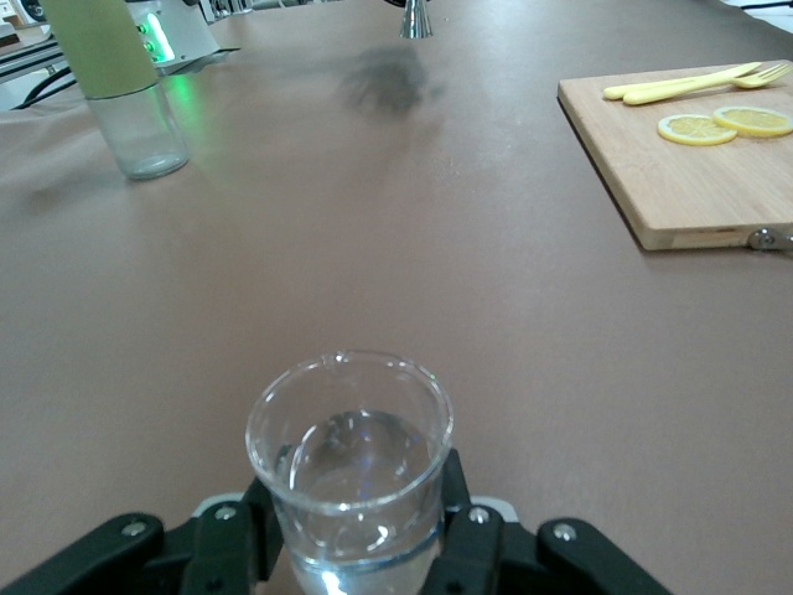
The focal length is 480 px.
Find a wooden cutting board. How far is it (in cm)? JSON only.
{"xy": [684, 197], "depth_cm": 31.7}
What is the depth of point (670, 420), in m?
0.207
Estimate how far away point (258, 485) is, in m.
0.132
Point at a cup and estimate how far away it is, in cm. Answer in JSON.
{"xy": [348, 436], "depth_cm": 16.2}
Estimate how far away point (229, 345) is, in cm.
27.9
